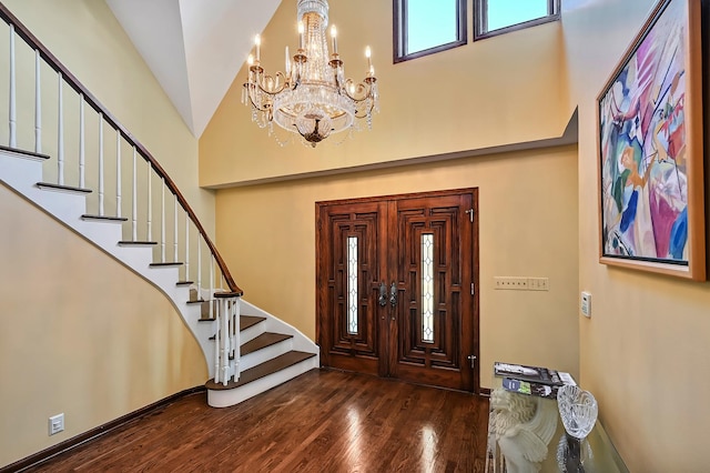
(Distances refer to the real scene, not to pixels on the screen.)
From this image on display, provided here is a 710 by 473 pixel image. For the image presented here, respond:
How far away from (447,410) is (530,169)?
2374 millimetres

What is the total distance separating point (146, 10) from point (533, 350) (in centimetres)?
538

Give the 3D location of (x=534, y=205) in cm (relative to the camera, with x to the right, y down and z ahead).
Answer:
(170, -29, 328)

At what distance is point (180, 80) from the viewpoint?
4.22 metres

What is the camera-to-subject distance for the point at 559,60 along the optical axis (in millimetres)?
2971

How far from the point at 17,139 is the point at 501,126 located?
4.47 meters

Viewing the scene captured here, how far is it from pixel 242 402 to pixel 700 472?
3.27 m

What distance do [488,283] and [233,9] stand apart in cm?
430

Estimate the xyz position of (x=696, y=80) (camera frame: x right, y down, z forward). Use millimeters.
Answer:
(816, -373, 826)

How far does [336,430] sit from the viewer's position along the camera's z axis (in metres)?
2.79

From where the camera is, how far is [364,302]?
4.04m

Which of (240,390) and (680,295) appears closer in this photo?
(680,295)

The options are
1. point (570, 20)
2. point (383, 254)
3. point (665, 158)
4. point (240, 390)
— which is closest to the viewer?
point (665, 158)

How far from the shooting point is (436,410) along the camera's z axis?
10.3 ft

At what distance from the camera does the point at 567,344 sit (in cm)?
314

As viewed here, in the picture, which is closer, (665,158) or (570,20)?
(665,158)

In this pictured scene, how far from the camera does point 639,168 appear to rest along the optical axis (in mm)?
1178

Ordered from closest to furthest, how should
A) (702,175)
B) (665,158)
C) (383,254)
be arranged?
(702,175), (665,158), (383,254)

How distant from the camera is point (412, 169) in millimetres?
3801

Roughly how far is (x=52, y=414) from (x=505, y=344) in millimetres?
3733

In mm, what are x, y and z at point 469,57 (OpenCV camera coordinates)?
(1115, -1740, 3352)

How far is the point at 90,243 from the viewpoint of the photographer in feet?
8.73

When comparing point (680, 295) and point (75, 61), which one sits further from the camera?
point (75, 61)
